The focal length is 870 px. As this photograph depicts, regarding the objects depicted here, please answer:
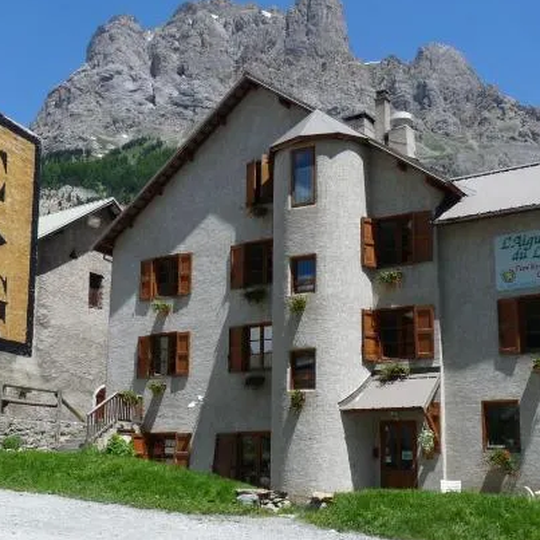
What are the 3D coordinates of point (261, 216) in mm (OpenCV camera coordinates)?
(-260, -1691, 27632)

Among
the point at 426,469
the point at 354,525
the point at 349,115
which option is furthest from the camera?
the point at 349,115

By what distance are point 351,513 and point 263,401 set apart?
357 inches

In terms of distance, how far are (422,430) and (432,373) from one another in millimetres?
1678

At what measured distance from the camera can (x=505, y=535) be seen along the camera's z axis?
49.5 feet

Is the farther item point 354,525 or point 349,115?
point 349,115

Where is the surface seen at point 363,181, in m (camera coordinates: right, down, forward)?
(2.76, -2.60, 25.90)

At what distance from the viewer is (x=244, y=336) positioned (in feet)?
88.2

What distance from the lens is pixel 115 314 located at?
29760 millimetres

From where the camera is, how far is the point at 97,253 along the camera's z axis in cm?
3709

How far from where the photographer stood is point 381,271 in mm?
25122

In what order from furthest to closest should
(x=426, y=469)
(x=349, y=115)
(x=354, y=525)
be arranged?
(x=349, y=115), (x=426, y=469), (x=354, y=525)

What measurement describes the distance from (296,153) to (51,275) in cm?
1336

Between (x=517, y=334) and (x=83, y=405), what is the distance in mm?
19793

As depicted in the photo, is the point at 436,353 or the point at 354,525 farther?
the point at 436,353

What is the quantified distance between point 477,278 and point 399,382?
3546mm

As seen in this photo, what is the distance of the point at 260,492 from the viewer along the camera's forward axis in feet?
70.8

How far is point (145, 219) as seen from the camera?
30136mm

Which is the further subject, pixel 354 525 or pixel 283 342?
pixel 283 342

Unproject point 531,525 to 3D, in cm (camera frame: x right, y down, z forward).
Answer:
(460, 451, 1533)

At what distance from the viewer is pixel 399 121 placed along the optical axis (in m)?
29.9

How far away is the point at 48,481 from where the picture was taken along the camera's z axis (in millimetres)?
19936

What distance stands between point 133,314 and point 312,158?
8419 millimetres
